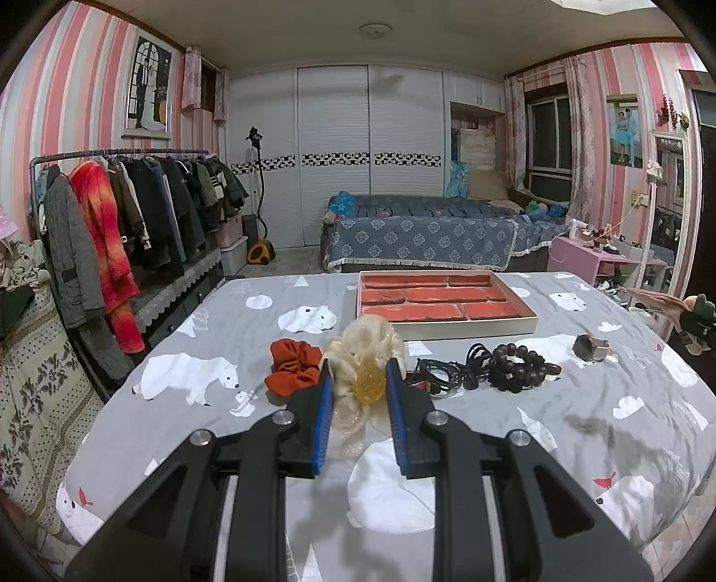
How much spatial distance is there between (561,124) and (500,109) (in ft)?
3.687

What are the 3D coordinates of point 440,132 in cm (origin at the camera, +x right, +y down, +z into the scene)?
(109.6, -216.7, 314.0)

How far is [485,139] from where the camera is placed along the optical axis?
10.664 ft

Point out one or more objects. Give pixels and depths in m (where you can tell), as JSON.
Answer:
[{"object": "bedspread", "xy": [559, 416], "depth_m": 0.255}, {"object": "orange scrunchie", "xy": [293, 366], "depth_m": 0.347}, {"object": "dark bead bracelet", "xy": [519, 365]}, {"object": "red-lined tray", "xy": [445, 298], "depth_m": 0.575}, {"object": "cream flower scrunchie", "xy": [362, 354], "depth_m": 0.123}]

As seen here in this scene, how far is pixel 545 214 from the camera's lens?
210.2 centimetres

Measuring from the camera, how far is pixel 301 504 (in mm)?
194

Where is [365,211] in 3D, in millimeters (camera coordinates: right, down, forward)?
(76, -874, 2826)

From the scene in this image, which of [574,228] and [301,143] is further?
[301,143]

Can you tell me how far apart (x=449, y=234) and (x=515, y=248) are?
1.824 ft

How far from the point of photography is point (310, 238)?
3669 mm

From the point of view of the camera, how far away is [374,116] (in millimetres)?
3038

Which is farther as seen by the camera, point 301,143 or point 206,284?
point 301,143

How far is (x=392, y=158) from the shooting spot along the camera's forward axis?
3.296m

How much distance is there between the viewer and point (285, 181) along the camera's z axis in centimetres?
333.3

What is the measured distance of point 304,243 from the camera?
3704 mm

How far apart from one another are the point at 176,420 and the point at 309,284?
1.469ft

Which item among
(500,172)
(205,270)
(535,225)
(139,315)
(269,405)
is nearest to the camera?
(269,405)

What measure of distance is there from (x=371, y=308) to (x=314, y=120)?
3.407 m
